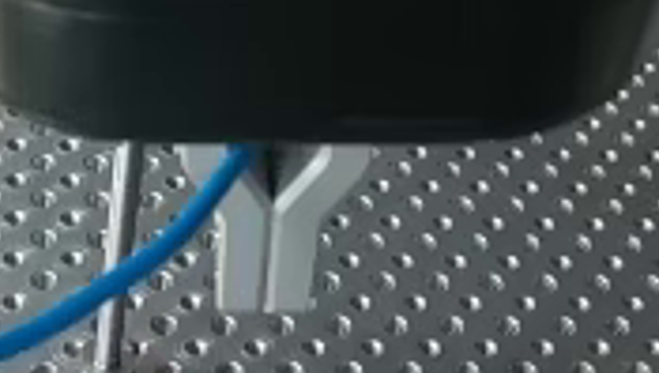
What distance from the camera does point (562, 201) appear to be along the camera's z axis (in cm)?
46.3

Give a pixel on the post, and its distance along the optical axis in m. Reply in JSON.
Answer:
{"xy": [111, 337], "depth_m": 0.340}

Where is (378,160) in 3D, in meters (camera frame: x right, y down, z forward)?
(0.019, -0.010, 0.460)

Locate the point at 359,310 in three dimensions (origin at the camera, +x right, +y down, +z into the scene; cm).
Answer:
(1.0, 4.3, 39.8)

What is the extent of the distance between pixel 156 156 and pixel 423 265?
10.9 centimetres

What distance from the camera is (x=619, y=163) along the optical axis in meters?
0.487

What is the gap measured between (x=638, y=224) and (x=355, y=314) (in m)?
0.131

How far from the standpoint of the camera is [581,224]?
454 mm

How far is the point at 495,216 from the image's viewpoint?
0.448 m

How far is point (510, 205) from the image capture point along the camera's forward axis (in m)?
0.456

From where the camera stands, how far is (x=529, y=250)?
1.437 feet

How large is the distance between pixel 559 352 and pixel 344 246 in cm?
8.2

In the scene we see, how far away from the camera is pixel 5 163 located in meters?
0.417

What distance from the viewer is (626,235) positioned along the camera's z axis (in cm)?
45.4
